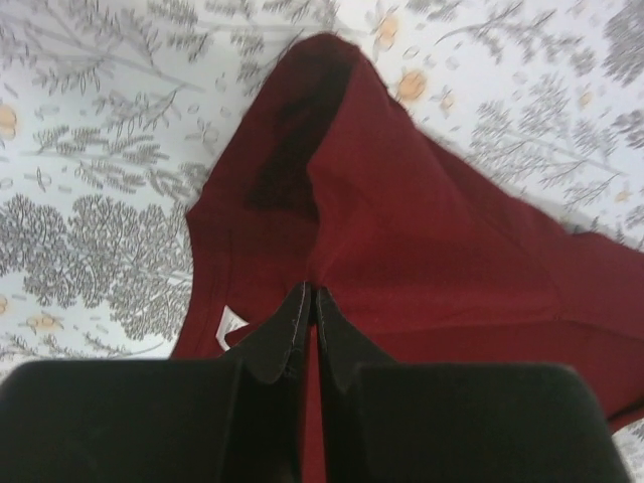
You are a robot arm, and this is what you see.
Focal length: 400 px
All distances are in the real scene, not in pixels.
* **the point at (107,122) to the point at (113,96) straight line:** 1.5 cm
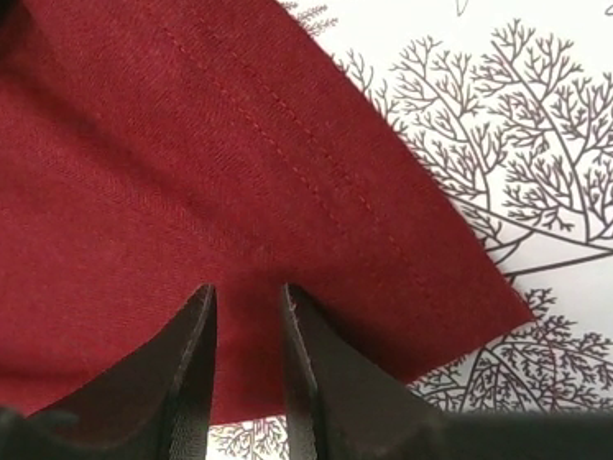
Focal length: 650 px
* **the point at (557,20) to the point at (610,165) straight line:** 2.7 cm
